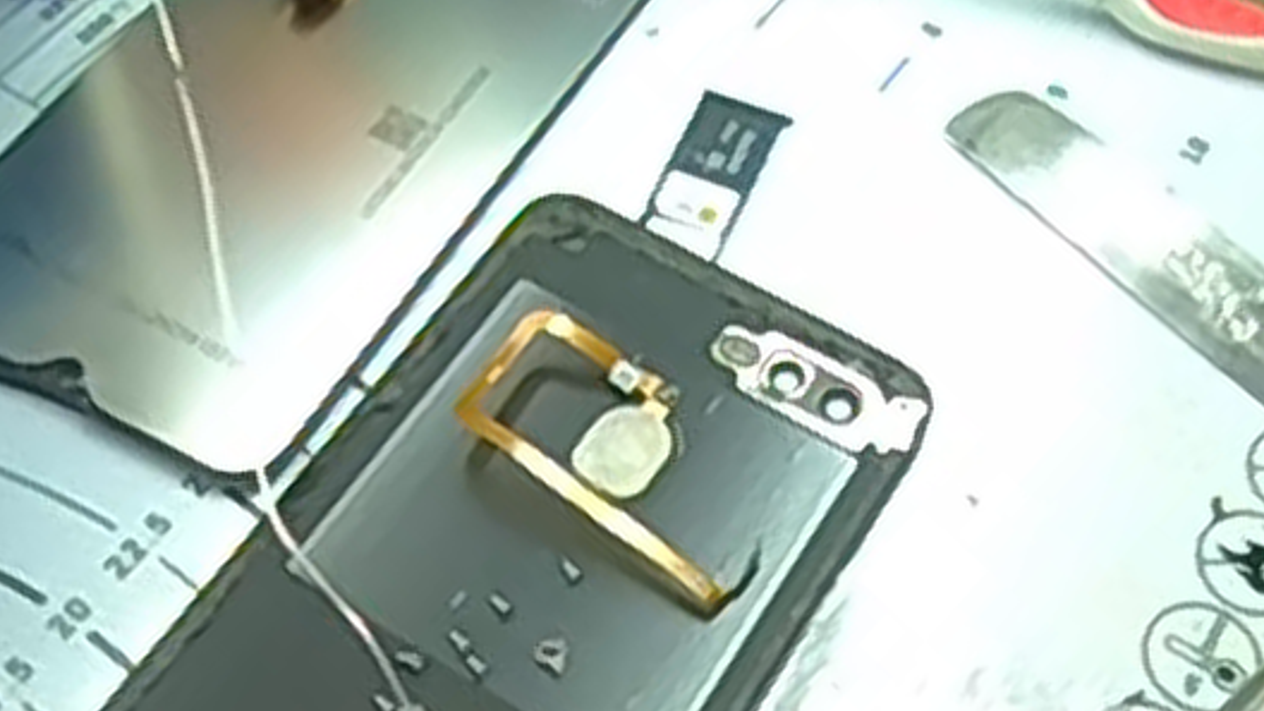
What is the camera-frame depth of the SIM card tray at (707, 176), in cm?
29.2
